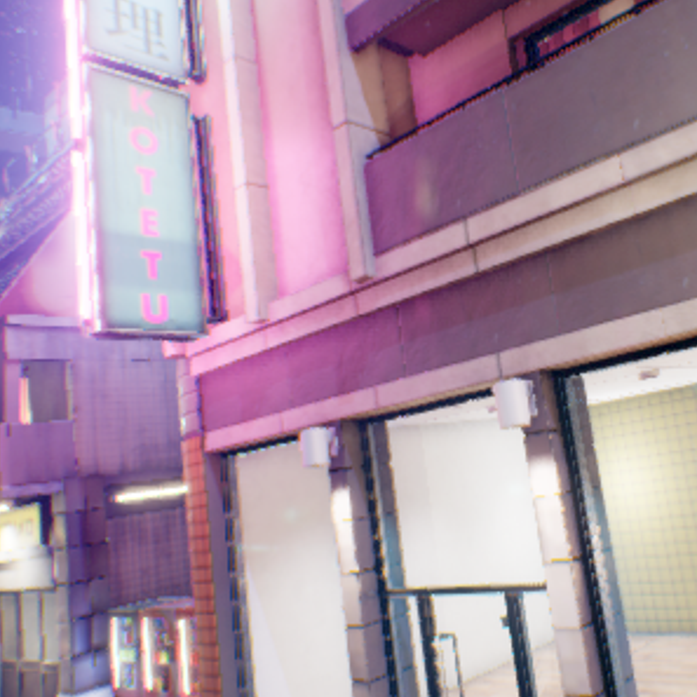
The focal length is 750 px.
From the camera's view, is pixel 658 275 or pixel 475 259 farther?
pixel 475 259

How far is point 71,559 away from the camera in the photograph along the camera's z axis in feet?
46.7

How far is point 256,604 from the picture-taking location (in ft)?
35.9

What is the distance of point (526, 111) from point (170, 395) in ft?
36.5

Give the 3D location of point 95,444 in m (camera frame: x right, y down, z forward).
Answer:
(-4.37, 1.70, 14.99)

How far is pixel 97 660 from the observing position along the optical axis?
1415 cm

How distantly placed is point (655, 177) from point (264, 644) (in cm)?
830

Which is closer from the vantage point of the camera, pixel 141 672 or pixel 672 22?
pixel 672 22

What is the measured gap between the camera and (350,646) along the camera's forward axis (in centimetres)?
861

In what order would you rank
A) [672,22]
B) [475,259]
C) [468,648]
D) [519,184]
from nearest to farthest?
[672,22] → [519,184] → [475,259] → [468,648]

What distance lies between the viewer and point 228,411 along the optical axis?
417 inches

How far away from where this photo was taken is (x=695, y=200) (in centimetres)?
551

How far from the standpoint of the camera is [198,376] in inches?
438

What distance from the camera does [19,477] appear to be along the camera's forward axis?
14185 millimetres

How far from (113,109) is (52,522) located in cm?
832

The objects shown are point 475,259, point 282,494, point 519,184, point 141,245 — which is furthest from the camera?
point 282,494

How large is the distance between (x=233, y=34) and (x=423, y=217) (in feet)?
14.4

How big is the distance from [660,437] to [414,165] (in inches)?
333

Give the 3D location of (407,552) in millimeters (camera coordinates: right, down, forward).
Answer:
(1074, 3403, 12786)

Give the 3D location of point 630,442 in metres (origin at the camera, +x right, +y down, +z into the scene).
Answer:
(5.48, 1.83, 13.84)

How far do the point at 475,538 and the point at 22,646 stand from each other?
8887 millimetres

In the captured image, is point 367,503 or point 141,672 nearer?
point 367,503

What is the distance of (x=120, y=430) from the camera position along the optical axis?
15.3m
